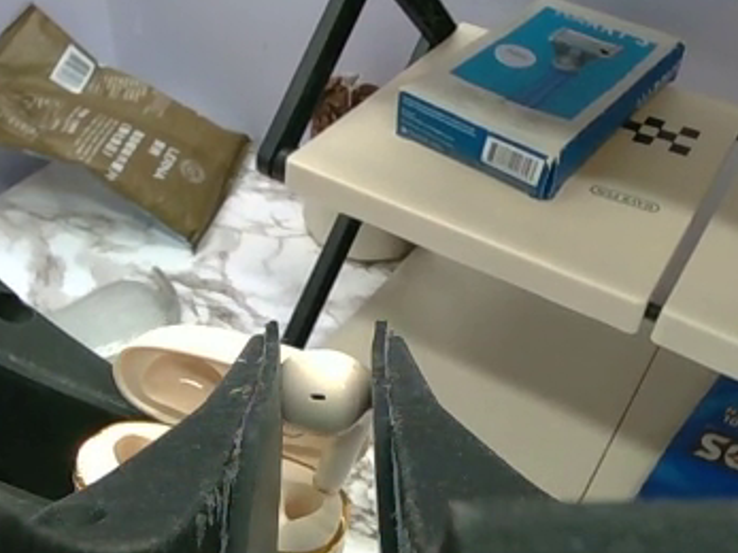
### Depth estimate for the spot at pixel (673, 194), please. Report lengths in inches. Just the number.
20.1

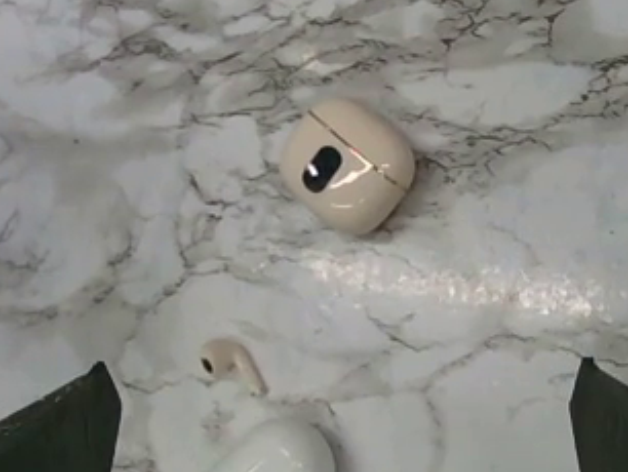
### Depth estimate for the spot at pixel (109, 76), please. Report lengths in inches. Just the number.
16.1

